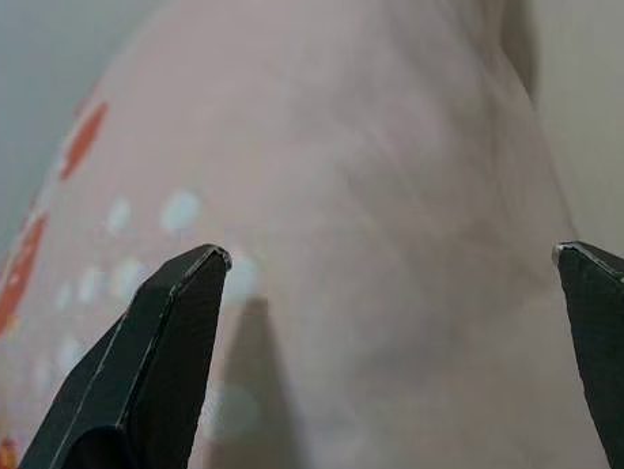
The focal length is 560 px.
Using depth, how far is the point at [494, 424] from the point at [129, 378]? Measure in millimeters.
Answer: 88 mm
i need the depth for the point at [494, 424]
Measure in millimeters.
Answer: 128 mm
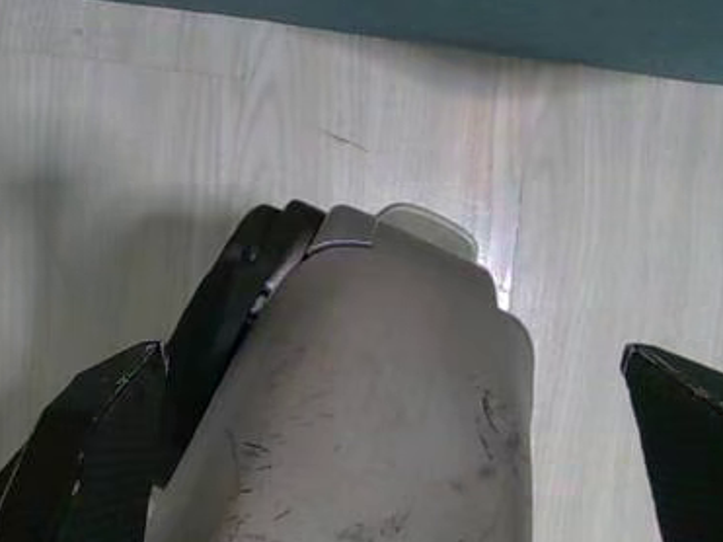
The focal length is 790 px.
Using depth, how far is the point at [318, 332] from the point at [137, 61]? Measure in millimeters.
Answer: 432 mm
i need the depth for the point at [98, 137]
Measure in millimeters.
Answer: 537 mm
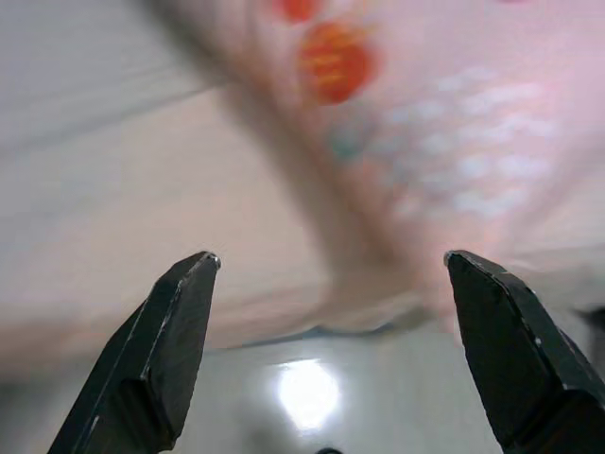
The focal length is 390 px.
Using depth, how far is the point at [347, 99] from the point at [263, 170]? Measure in millimeters.
Answer: 107 mm
i need the depth for the point at [457, 300]
Measure in millimeters.
Answer: 107 mm
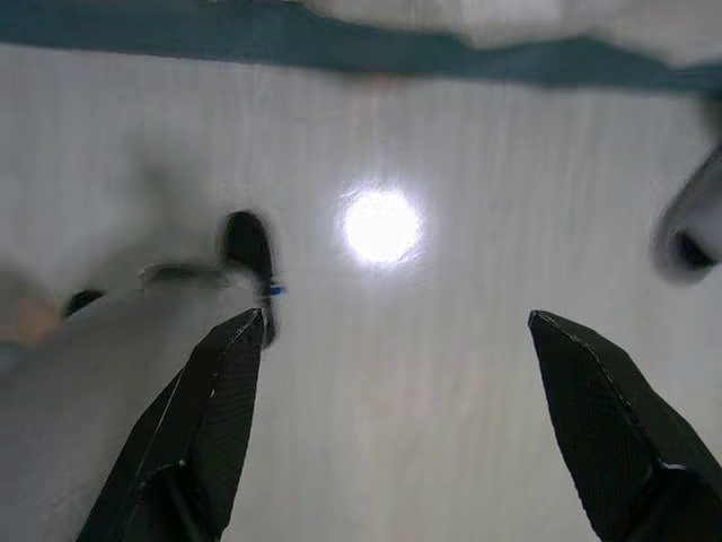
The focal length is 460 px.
Using depth, how far is the point at [642, 377] from the point at [339, 180]? Measure in millimeters.
Answer: 591 mm
i need the depth for the point at [191, 134]
Measure in millimeters.
Answer: 608 mm
